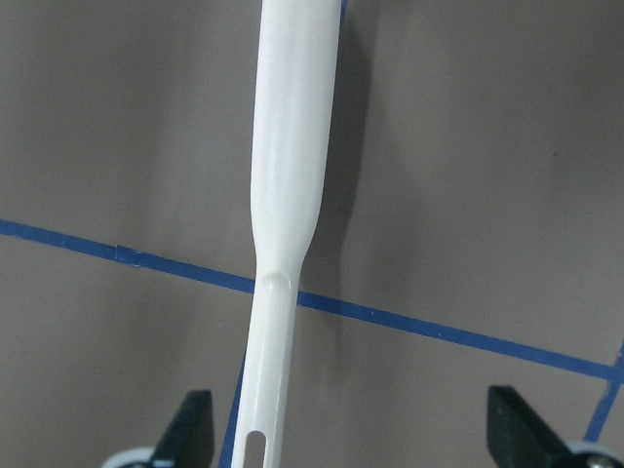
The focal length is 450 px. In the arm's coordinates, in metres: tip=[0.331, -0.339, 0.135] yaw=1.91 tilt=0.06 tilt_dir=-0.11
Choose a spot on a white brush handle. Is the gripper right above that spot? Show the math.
White brush handle: pixel (297, 49)
Where the gripper would land: (338, 291)
Gap right in the image ≈ -0.020 m
Gap up in the image ≈ 0.138 m
Image right, in the arm's axes = (cos(yaw), sin(yaw)) = (cos(1.91), sin(1.91)) = (-0.333, 0.943)
Image up, in the arm's axes = (-sin(yaw), cos(yaw)) = (-0.943, -0.333)
Move = gap right × image right + gap up × image up = -0.020 × (-0.333, 0.943) + 0.138 × (-0.943, -0.333) = (-0.123, -0.065) m
New position = tip + move = (0.331, -0.339) + (-0.123, -0.065) = (0.208, -0.404) m
Length of the move = √((-0.123)² + (-0.065)²) = 0.139 m
Lined up (within 0.02 m)? 0.139 ≥ 0.02, so no
